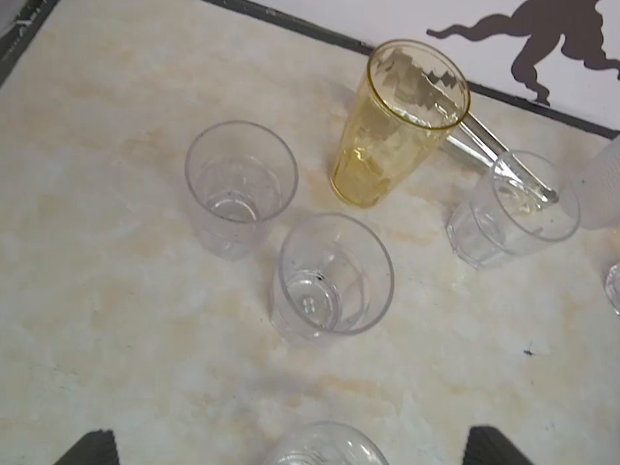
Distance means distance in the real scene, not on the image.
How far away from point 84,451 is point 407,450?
12.53 inches

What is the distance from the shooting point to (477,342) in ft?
1.34

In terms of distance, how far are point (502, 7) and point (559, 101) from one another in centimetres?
16.2

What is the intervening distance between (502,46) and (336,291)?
1.230ft

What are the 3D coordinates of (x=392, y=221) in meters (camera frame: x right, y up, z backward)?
(0.080, 0.012, -0.443)

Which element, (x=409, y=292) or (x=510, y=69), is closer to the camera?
(x=409, y=292)

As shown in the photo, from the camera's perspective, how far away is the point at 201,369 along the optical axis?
1.118 ft

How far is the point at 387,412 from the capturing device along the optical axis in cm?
36.4

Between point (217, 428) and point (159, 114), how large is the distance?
0.27m

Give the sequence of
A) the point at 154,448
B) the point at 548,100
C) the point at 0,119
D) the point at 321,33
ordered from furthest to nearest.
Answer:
the point at 548,100 → the point at 321,33 → the point at 0,119 → the point at 154,448

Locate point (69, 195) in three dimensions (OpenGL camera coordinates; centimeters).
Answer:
(-20.6, 3.0, -36.7)

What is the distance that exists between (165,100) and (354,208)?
0.703 ft

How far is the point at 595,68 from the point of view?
1.829 feet

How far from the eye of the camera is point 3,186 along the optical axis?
0.36 m

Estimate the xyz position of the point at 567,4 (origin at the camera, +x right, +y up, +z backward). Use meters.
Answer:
(0.286, 0.240, -0.499)

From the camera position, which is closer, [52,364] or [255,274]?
[52,364]

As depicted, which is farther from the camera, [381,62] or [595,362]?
[595,362]

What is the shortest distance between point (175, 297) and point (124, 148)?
14.4cm

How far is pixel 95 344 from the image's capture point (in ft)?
1.07

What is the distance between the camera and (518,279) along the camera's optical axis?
0.45 m

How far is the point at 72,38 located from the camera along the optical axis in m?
0.43

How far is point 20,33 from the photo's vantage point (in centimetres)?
42.9

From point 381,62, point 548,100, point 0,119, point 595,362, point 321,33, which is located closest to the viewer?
point 381,62
